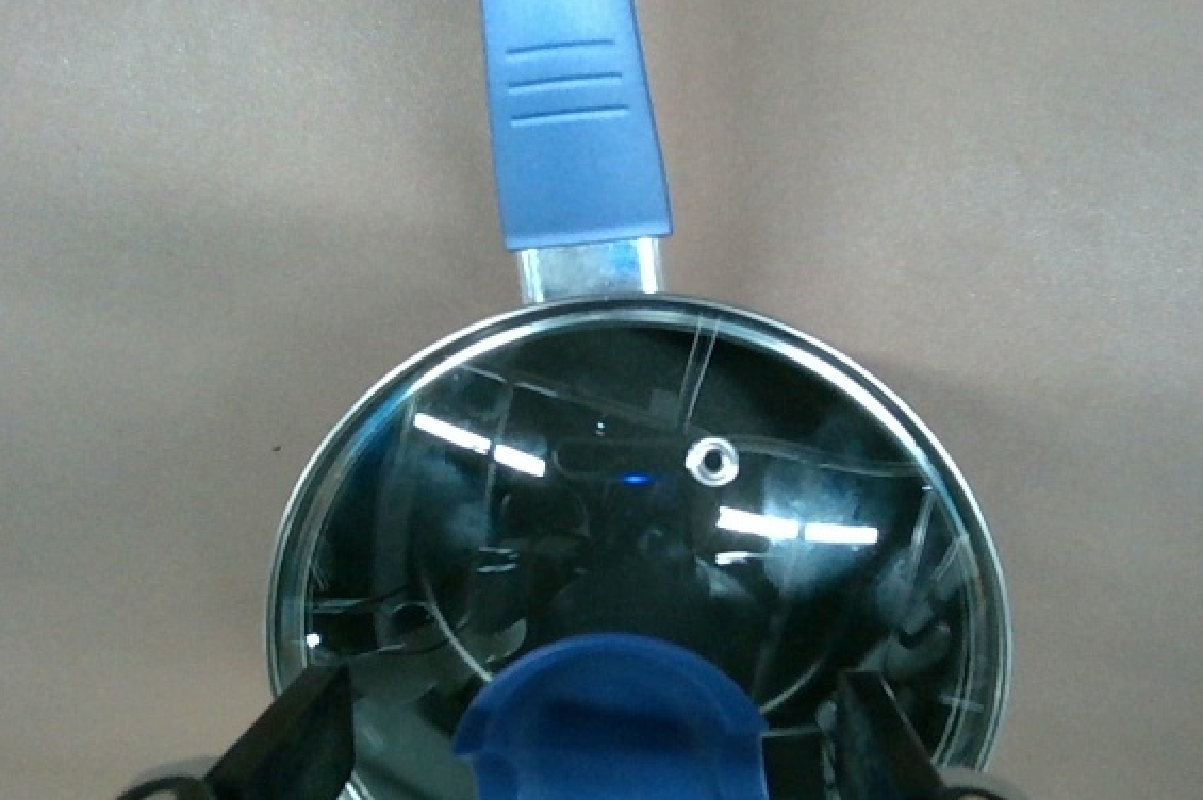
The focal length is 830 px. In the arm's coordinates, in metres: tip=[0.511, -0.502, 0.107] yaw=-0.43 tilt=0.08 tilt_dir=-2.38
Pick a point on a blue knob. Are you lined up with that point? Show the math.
Blue knob: pixel (614, 773)
Going straight down, the gripper lands at: (595, 716)
Gap right in the image ≈ 0.005 m
Gap up in the image ≈ -0.002 m
Image right, in the arm's axes = (cos(yaw), sin(yaw)) = (cos(-0.43), sin(-0.43)) = (0.909, -0.417)
Image up, in the arm's axes = (-sin(yaw), cos(yaw)) = (0.417, 0.909)
Move = gap right × image right + gap up × image up = 0.005 × (0.909, -0.417) + (-0.002) × (0.417, 0.909) = (0.004, -0.004) m
Goal = tip + move = (0.511, -0.502) + (0.004, -0.004) = (0.515, -0.506) m
Distance to move = √(0.004² + (-0.004)²) = 0.006 m
Lined up (within 0.02 m)? 0.006 < 0.02, so yes
